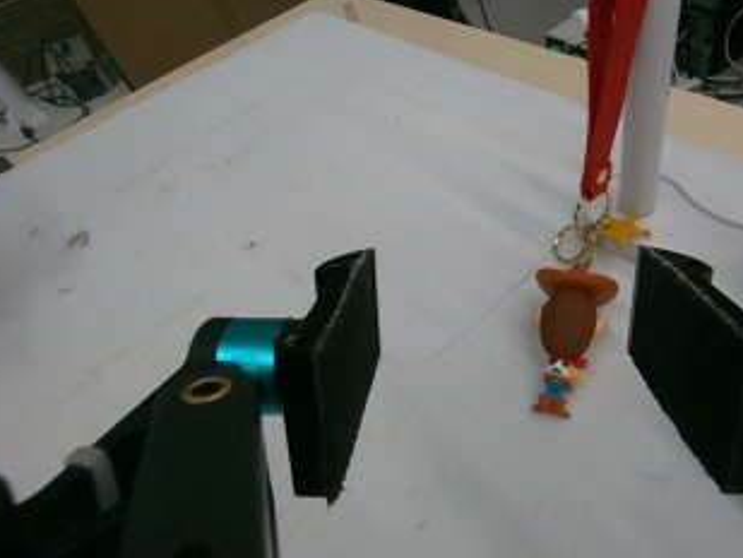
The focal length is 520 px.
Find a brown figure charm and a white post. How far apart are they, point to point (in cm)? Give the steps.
Brown figure charm: at (580, 289), depth ≈ 24.9 cm
White post: at (640, 135), depth ≈ 25.4 cm
Gap in the image plane ≈ 8.1 cm
Depth gap = 25.4 - 24.9 = 0.5 cm
Total distance = √(gap in the image plane² + depth gap²) = √(8.1² + 0.5²) = 8.1 cm
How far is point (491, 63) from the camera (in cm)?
45.3
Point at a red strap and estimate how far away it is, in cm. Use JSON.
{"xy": [616, 56], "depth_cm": 21.7}
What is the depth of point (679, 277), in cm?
8.8
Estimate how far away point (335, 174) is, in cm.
39.0
